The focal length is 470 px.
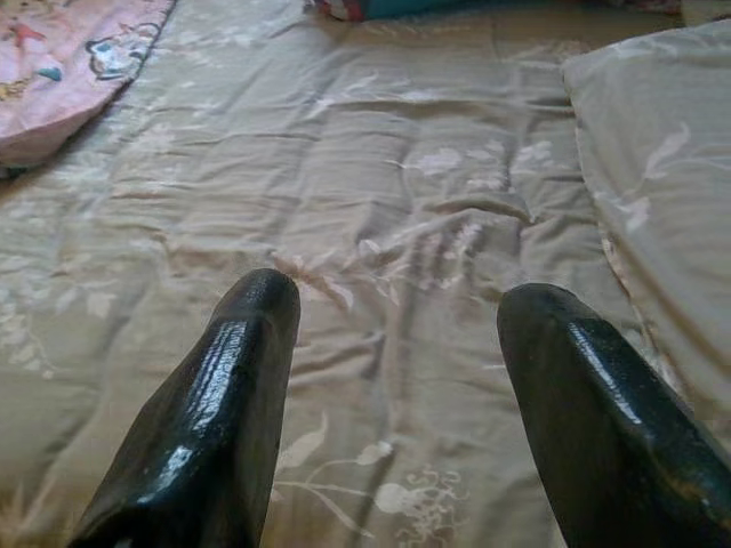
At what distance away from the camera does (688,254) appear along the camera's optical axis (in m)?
0.353

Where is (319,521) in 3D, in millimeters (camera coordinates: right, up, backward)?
(-33, -189, -348)

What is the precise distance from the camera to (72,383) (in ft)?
1.423

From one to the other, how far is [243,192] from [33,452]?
0.353m

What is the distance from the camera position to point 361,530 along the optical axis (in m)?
0.343

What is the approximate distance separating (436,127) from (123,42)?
62.7 cm

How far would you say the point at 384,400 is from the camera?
395mm

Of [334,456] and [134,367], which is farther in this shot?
[134,367]

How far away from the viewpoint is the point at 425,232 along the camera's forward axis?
0.508 m

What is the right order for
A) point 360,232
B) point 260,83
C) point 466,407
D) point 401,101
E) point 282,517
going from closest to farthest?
point 282,517, point 466,407, point 360,232, point 401,101, point 260,83

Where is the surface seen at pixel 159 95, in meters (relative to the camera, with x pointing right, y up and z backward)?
(-0.338, 0.299, -0.757)

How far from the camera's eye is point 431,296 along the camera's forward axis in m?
0.455

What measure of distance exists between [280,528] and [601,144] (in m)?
0.499

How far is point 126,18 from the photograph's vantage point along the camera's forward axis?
35.71 inches

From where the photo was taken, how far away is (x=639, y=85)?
489 mm

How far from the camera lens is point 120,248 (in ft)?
1.786

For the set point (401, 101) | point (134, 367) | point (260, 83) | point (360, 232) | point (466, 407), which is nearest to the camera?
point (466, 407)

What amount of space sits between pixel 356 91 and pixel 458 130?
186 millimetres

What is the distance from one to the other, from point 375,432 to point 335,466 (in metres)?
0.042

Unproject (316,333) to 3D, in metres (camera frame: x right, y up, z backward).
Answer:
(-0.044, -0.058, -0.443)

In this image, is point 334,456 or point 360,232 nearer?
point 334,456

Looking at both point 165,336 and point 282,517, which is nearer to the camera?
point 282,517

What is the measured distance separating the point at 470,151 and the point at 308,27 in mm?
459
